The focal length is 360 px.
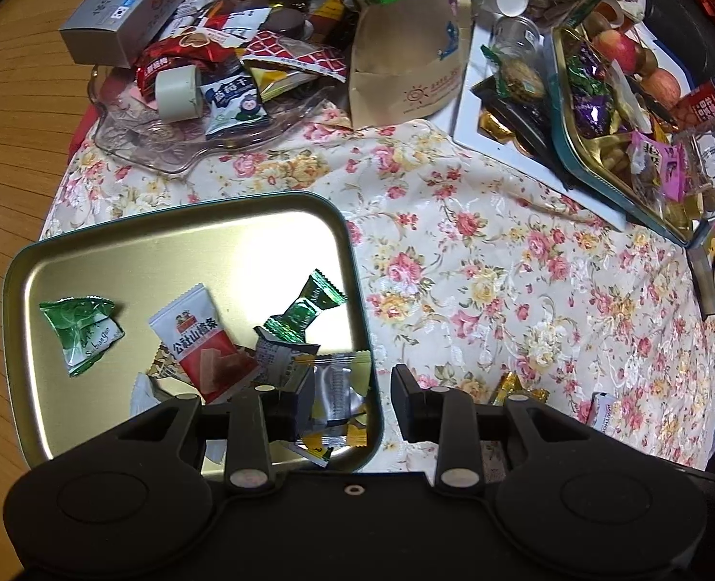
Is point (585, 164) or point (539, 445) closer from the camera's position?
point (539, 445)

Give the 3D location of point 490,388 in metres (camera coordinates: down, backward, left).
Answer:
(0.086, -0.292, -0.116)

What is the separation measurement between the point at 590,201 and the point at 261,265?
33.3cm

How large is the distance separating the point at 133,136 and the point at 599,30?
64.2cm

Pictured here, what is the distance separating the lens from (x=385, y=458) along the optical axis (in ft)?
0.886

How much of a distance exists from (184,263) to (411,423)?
22.6cm

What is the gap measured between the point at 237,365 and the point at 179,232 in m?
0.117

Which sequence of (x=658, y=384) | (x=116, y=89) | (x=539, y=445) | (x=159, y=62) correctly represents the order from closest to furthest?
(x=539, y=445), (x=159, y=62), (x=116, y=89), (x=658, y=384)

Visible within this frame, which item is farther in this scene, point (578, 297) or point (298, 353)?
point (578, 297)

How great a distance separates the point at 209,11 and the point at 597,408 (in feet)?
1.911

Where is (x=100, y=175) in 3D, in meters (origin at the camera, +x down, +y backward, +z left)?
(-0.100, -0.242, 0.222)

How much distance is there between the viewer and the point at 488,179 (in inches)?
11.39

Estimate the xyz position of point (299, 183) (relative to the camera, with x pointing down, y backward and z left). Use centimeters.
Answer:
(-8.4, -26.9, 4.5)

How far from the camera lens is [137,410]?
8.61 inches

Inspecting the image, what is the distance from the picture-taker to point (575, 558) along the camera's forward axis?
1.37 inches

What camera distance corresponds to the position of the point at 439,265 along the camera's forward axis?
0.972 ft

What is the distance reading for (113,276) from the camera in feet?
0.806

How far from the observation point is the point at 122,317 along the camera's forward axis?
244 millimetres

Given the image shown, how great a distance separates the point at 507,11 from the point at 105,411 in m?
0.557

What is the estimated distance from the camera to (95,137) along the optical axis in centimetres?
22.6

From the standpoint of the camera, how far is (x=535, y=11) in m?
0.311

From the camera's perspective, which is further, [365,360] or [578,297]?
[578,297]

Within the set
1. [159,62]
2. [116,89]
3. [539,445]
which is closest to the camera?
[539,445]
